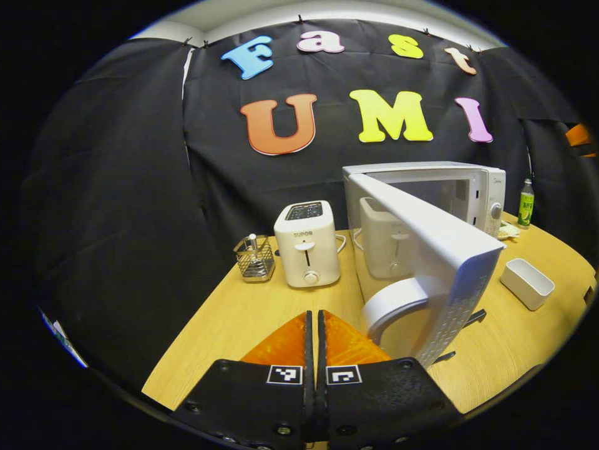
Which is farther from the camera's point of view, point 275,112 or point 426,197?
point 275,112

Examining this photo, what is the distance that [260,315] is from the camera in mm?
338

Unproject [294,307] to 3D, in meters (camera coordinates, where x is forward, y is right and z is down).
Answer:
(0.352, -0.012, 0.179)

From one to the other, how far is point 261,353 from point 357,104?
2.780 feet

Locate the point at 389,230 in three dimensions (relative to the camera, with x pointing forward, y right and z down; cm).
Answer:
(14.9, 7.2, 0.5)

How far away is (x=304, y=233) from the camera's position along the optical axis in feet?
1.181

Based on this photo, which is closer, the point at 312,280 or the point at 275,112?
the point at 312,280

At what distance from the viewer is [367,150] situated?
0.674 m

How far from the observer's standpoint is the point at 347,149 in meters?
0.677

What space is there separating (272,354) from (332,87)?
877 mm

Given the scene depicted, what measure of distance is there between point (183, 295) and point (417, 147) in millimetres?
1138

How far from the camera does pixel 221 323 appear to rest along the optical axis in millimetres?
321

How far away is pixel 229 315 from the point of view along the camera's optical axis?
0.342 meters

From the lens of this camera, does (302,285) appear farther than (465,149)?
No

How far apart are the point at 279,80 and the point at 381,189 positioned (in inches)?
29.87

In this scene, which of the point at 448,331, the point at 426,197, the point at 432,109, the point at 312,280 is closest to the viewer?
the point at 448,331

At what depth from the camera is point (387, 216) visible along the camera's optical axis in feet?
0.487

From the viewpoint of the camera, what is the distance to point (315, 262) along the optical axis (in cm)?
38.1

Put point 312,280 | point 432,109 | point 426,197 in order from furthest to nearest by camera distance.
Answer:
point 432,109, point 426,197, point 312,280

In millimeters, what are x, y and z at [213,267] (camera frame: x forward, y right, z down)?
(768, -368, 197)

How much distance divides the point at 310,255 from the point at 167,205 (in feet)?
1.860

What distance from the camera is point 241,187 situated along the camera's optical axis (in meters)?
0.728

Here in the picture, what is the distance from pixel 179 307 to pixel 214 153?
0.685 meters
